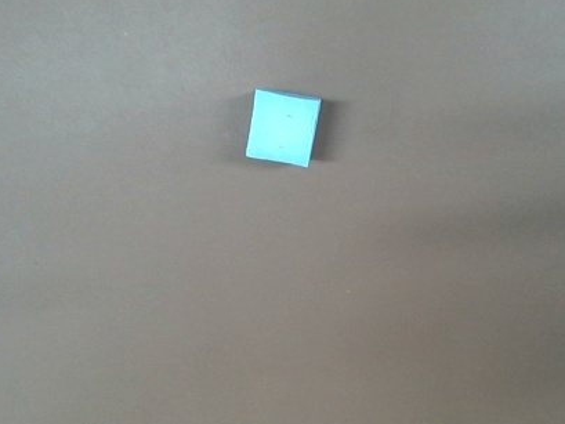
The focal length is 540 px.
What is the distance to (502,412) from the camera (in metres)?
0.60

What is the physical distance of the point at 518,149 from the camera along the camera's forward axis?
536mm

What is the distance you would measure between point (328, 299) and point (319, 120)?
192 mm

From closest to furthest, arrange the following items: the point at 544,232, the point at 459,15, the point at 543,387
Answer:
the point at 459,15
the point at 544,232
the point at 543,387

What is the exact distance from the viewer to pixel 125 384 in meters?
0.64

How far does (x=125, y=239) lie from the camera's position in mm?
594

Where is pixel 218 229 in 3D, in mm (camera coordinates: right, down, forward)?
(-68, 20, 582)

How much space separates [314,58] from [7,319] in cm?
45.7

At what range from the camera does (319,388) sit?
0.61 metres

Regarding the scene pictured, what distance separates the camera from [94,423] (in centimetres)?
65.1

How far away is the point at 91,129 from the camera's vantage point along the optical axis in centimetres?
57.0

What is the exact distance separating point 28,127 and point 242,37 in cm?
24.2

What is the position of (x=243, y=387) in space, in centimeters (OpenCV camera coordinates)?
(-4.6, 20.8, 62.2)

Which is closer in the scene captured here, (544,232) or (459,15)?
(459,15)

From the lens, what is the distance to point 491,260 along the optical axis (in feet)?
1.84

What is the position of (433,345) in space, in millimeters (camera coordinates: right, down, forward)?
(171, 152, 589)

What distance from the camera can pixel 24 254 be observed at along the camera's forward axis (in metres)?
0.61

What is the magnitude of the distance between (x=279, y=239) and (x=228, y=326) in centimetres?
12.0

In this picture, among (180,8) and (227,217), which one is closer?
(180,8)

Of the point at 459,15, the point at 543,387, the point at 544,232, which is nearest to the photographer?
the point at 459,15

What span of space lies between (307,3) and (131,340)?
411 mm

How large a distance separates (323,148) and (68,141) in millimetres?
266

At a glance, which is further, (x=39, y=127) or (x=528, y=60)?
(x=39, y=127)
